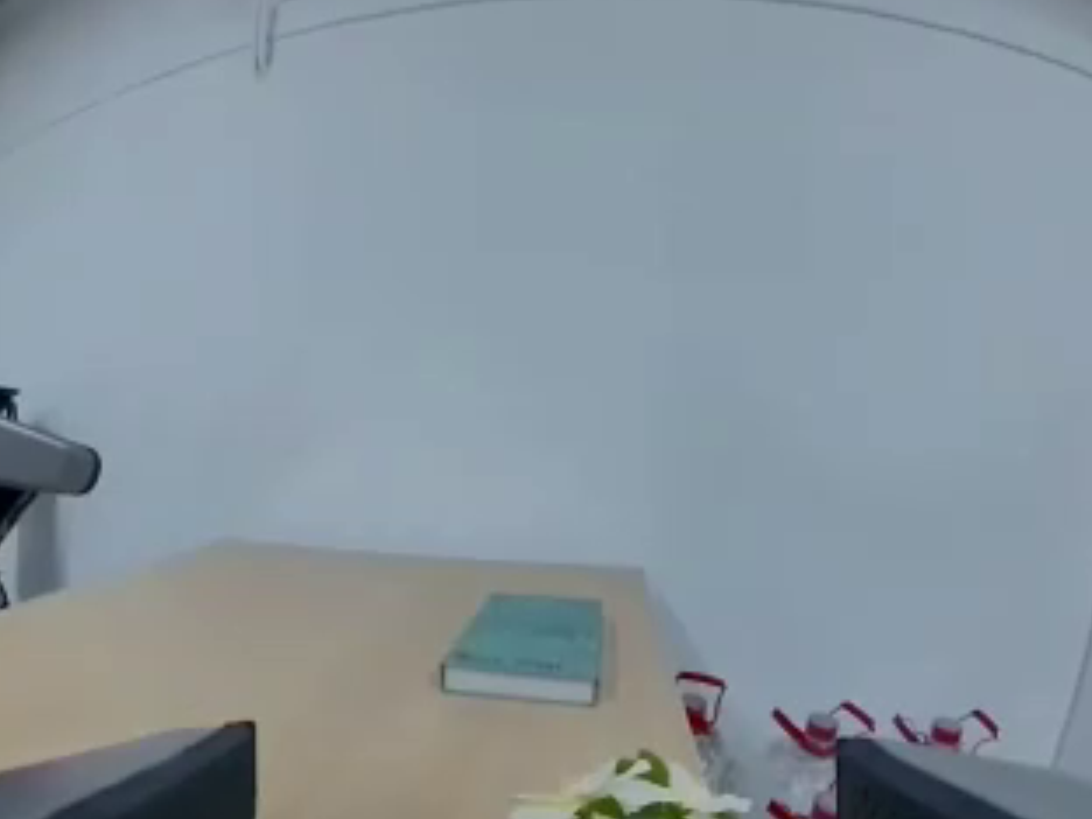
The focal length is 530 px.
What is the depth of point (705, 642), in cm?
110.2
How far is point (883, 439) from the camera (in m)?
1.006
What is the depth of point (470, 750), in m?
0.437
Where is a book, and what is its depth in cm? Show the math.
Position in the image: (537, 649)
Edges: (455, 641), (601, 654)
Span in the image = sqrt((601 - 455)^2 + (654 - 641)^2) = 147 px
Physical span: about 16.8 cm
Depth = focal length * physical span / span in the image = 530 * 16.8 / 147 = 60.6 cm
